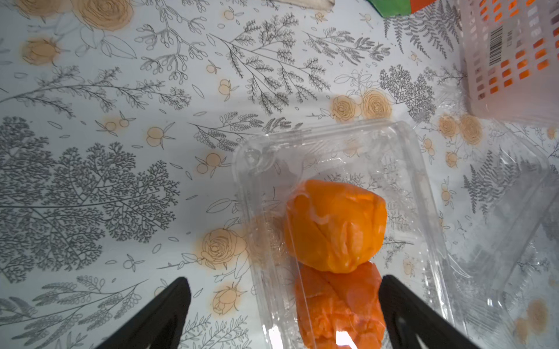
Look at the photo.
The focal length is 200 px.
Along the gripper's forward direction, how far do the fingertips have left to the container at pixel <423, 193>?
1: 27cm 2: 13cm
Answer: 2
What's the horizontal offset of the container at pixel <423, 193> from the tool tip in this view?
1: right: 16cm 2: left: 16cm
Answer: 1
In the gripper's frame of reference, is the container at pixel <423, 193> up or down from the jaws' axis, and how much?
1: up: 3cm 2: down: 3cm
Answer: 2
